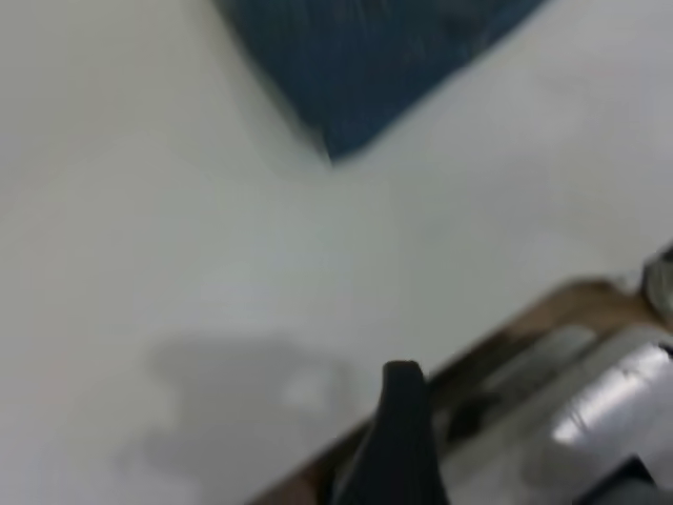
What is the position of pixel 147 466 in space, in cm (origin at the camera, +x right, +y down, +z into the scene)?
(-12.6, 13.3, 41.9)

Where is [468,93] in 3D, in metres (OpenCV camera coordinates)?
(0.100, -0.134, 0.518)

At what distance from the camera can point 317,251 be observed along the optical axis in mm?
468

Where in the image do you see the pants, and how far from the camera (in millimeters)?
[367,64], 440 millimeters

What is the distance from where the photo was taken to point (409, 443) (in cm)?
9.6

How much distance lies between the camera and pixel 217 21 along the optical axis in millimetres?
475

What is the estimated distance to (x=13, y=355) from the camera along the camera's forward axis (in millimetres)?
416

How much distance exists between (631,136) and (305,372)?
0.34 m

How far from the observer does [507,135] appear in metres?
0.52

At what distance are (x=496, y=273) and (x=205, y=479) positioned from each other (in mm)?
256

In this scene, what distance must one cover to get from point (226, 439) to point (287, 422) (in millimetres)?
42

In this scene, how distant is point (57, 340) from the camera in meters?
0.42

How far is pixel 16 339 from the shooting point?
0.42 m

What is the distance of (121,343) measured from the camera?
431 mm

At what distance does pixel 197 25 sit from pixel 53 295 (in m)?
0.22
